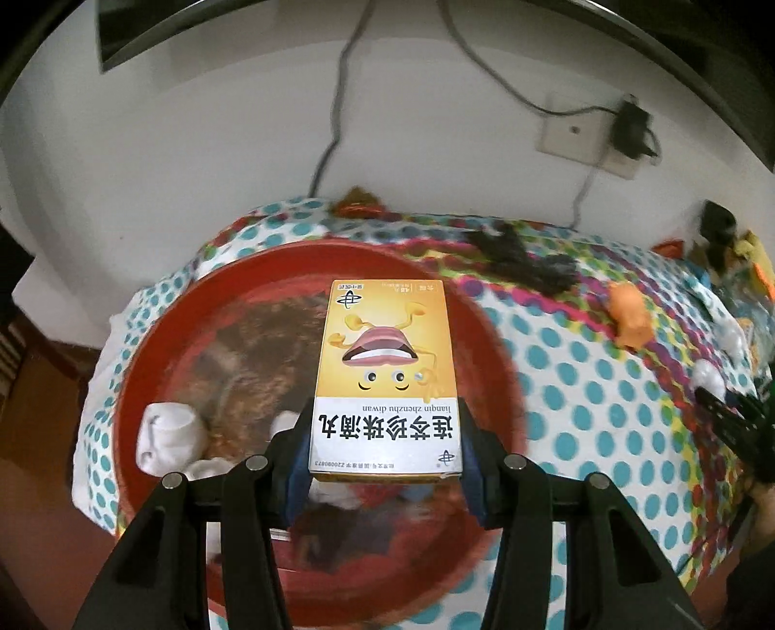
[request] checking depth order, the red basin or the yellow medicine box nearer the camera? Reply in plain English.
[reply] The yellow medicine box is in front.
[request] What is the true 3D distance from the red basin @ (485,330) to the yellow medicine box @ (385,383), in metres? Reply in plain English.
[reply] Looks like 0.138 meters.
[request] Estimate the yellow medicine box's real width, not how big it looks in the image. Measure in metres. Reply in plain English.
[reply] Somewhere near 0.053 meters.
